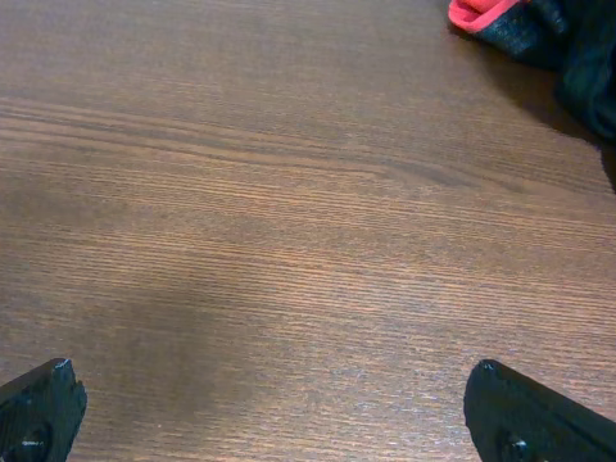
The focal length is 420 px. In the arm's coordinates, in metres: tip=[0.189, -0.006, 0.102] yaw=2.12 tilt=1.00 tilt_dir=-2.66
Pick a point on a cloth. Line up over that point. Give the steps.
Cloth: at (611, 42)
Spot straight below the gripper: (247, 437)
Error right in the image ≈ 0.231 m
Error up in the image ≈ 0.234 m
Image right, in the arm's axes = (cos(yaw), sin(yaw)) = (cos(2.12), sin(2.12)) = (-0.522, 0.853)
Image up, in the arm's axes = (-sin(yaw), cos(yaw)) = (-0.853, -0.522)
Move = error right × image right + error up × image up = 0.231 × (-0.522, 0.853) + 0.234 × (-0.853, -0.522) = (-0.320, 0.075) m
Target = tip + move = (0.189, -0.006) + (-0.320, 0.075) = (-0.131, 0.069) m
Distance to move = √((-0.320)² + 0.075²) = 0.329 m
Already lined up (within 0.02 m)? 0.329 ≥ 0.02, so no
